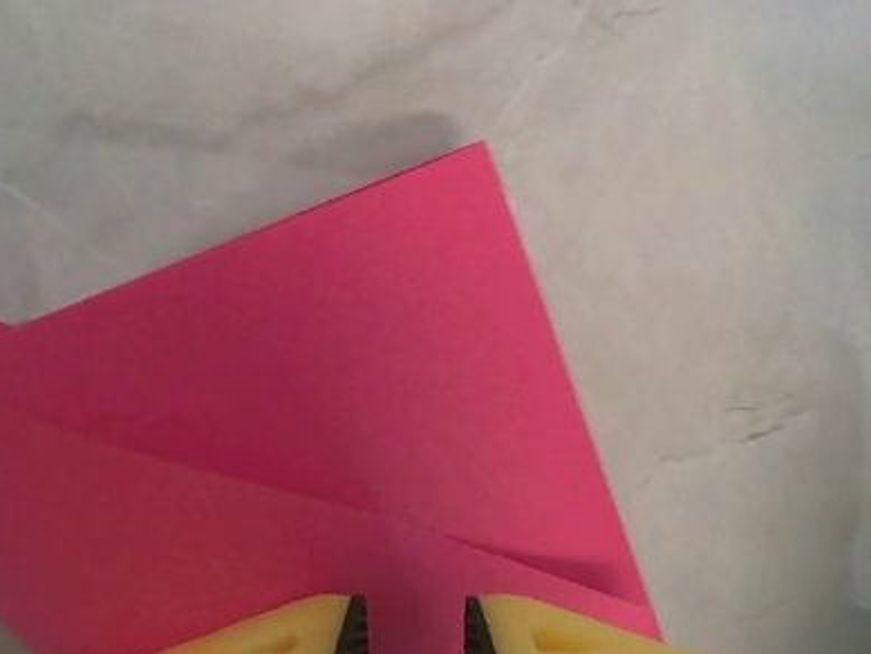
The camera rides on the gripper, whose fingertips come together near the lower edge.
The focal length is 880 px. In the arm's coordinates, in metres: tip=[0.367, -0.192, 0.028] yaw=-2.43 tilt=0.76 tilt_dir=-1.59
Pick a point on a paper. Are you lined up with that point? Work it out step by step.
Paper: at (323, 404)
Where the gripper would land if lowered straight down: (384, 626)
Offset right in the image ≈ -0.008 m
Offset up in the image ≈ 0.026 m
Image right, in the arm's axes = (cos(yaw), sin(yaw)) = (cos(-2.43), sin(-2.43)) = (-0.757, -0.653)
Image up, in the arm's axes = (-sin(yaw), cos(yaw)) = (0.653, -0.757)
Move = offset right × image right + offset up × image up = -0.008 × (-0.757, -0.653) + 0.026 × (0.653, -0.757) = (0.023, -0.014) m
Target = tip + move = (0.367, -0.192) + (0.023, -0.014) = (0.390, -0.206) m
Length of the move = √(0.023² + (-0.014)²) = 0.027 m
Lined up (within 0.02 m)? 0.027 ≥ 0.02, so no
